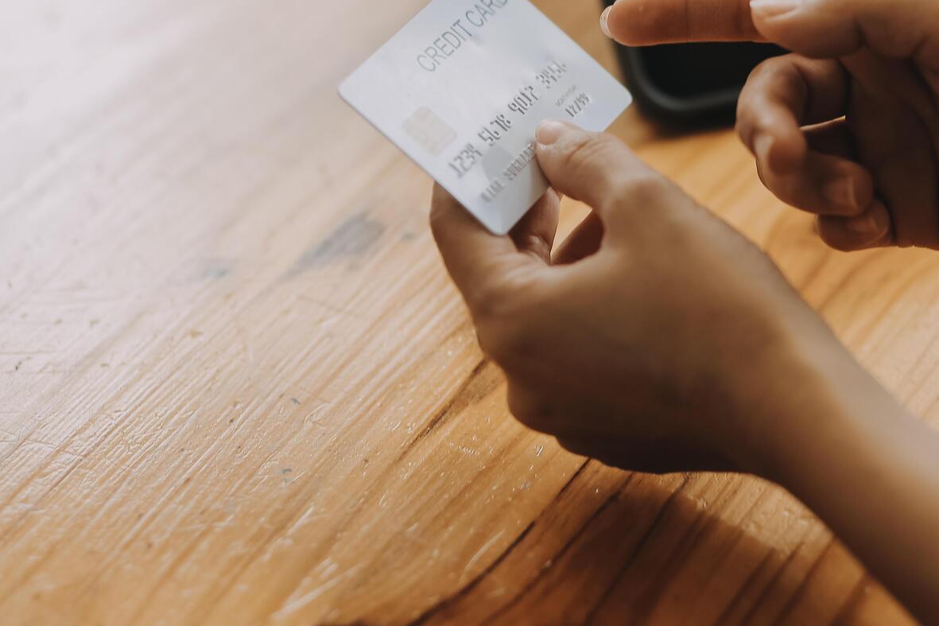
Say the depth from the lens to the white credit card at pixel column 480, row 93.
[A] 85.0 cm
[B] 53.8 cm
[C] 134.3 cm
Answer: [B]
